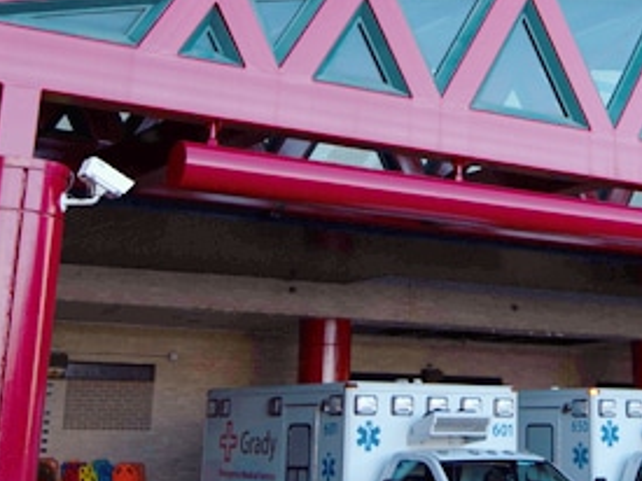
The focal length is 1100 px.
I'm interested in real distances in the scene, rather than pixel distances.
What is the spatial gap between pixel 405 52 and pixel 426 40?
623mm

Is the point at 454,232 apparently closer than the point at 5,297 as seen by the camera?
No

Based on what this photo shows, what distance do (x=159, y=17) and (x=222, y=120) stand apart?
98 centimetres

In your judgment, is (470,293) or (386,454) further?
(470,293)

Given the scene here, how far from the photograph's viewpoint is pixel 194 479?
1723cm

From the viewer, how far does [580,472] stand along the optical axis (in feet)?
45.3

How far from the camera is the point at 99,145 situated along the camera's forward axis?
10.8 m

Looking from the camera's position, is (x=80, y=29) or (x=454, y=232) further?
(x=454, y=232)

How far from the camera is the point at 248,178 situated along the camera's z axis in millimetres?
9289

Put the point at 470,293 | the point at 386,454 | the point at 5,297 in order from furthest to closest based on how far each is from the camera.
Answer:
the point at 470,293 → the point at 386,454 → the point at 5,297

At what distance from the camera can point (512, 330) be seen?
17762 millimetres

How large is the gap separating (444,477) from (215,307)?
5448 mm

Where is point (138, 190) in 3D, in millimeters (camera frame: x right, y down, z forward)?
(-1563, -443, 10243)

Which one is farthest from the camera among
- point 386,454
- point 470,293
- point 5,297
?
point 470,293

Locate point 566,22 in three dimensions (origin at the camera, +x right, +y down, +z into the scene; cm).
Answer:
(275, -240, 1190)

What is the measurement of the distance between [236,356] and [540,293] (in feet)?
16.5

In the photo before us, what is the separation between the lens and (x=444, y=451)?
11.7 m

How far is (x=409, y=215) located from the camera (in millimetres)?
10557

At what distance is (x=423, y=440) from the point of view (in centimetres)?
1210

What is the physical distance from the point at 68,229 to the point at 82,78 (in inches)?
171

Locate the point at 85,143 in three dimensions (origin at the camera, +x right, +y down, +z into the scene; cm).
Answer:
(-216, -91, 1091)

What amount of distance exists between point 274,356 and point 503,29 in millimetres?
8127

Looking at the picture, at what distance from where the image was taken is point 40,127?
1059 cm
